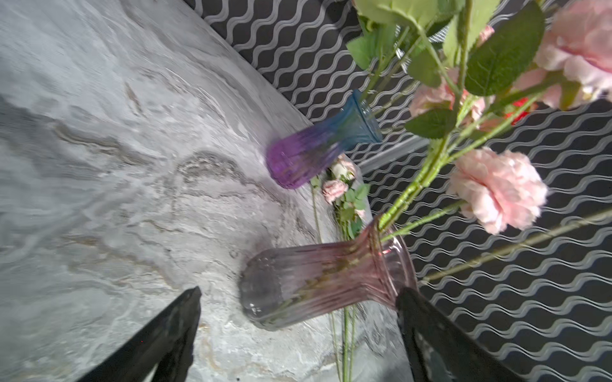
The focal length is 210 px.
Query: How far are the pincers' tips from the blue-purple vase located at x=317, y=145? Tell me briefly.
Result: The blue-purple vase located at x=317, y=145 is located 33.7 centimeters from the end effector's fingertips.
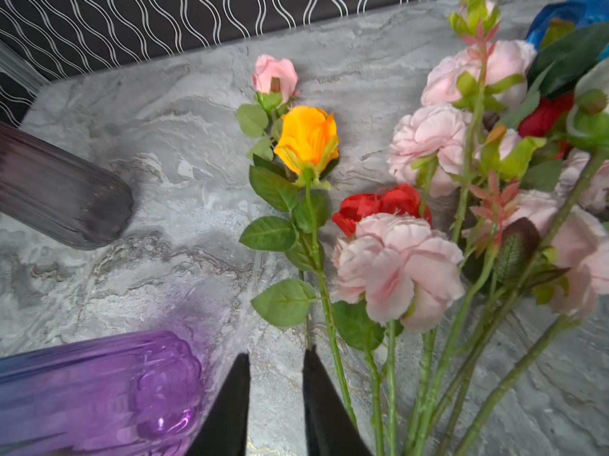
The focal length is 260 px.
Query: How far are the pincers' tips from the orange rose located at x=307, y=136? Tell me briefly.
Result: The orange rose located at x=307, y=136 is located 20.4 centimeters from the end effector's fingertips.
